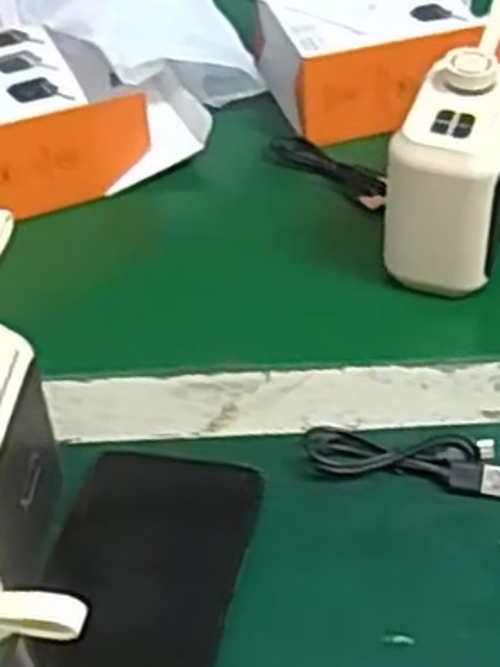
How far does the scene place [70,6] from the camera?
701mm

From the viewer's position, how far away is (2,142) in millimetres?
576

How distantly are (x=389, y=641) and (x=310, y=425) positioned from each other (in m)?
0.109

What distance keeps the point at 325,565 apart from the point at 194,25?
0.371 m

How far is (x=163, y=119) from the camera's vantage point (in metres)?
0.656

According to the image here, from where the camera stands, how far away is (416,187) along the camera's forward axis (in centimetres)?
51.0

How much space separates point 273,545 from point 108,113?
0.274 metres

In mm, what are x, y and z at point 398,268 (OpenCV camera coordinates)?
(75, -33, 546)

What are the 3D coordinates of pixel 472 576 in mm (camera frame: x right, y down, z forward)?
(87, 95, 420)

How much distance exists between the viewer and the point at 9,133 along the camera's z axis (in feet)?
1.886

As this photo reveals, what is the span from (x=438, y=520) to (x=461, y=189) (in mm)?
156

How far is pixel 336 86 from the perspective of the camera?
62.5 cm

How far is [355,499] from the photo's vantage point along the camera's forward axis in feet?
1.475

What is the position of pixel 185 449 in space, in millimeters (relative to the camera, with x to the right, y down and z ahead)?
(-27, 49, 472)

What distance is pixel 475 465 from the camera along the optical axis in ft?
1.498

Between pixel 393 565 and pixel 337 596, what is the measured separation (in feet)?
0.084

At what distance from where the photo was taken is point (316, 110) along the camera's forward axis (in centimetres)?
63.2
